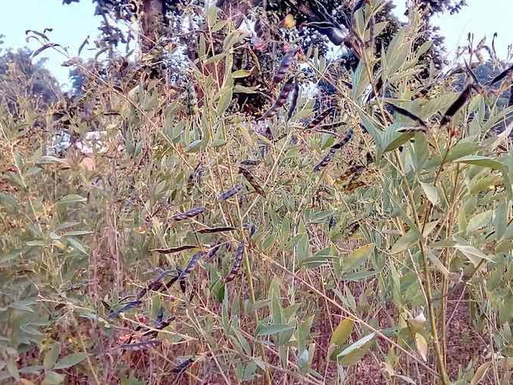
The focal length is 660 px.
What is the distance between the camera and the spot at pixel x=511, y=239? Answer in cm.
75.0 centimetres
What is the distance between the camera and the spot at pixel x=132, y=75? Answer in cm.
114.6 centimetres
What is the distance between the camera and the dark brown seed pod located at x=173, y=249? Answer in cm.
88.3 centimetres
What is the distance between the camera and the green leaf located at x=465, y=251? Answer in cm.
69.6 centimetres
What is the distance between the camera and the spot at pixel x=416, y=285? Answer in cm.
87.3 centimetres
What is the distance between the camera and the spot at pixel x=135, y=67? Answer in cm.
121.0 centimetres
